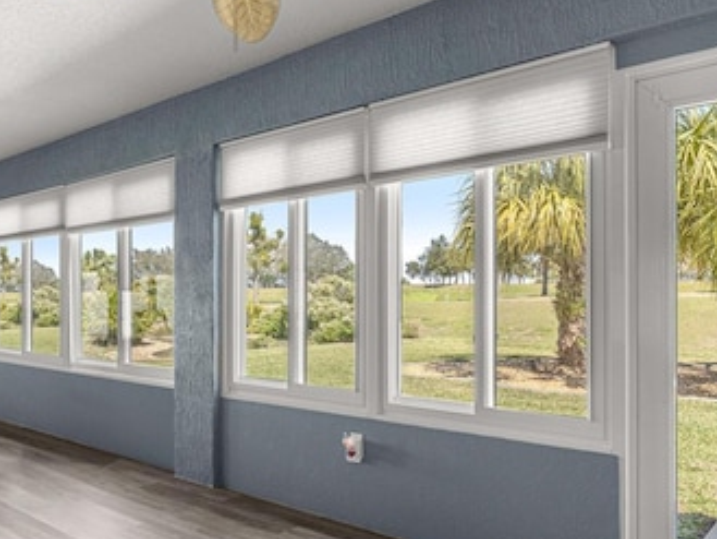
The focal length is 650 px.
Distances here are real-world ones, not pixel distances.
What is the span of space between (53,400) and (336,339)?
3.32 meters

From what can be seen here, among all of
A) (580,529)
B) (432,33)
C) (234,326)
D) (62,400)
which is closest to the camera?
(580,529)

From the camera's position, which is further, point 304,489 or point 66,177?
point 66,177

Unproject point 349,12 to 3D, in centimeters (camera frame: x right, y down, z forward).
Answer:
(-7, -131, 343)

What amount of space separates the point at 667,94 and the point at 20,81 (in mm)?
3788

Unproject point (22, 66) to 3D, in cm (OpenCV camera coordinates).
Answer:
(-211, -127, 392)

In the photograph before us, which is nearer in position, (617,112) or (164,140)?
(617,112)

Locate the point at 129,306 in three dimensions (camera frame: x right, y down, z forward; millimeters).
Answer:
(-1894, 305, 5149)

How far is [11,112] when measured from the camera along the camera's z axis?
15.9 ft

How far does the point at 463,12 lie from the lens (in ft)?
10.7

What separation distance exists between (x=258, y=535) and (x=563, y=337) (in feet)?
6.02

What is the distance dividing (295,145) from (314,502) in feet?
6.98

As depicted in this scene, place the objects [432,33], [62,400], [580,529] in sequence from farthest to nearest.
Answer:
[62,400], [432,33], [580,529]

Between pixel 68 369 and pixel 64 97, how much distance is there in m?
2.41

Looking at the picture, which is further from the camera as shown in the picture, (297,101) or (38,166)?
(38,166)

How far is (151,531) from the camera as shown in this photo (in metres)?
3.34

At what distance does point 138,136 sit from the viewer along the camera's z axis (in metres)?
4.96

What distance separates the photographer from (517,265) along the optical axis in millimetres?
3221

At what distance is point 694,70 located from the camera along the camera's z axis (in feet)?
9.10

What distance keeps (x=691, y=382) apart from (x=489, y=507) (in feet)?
3.35

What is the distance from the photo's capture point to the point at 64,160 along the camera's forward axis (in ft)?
18.6

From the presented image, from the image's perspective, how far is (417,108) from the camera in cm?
345

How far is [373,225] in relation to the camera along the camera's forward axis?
3609 millimetres
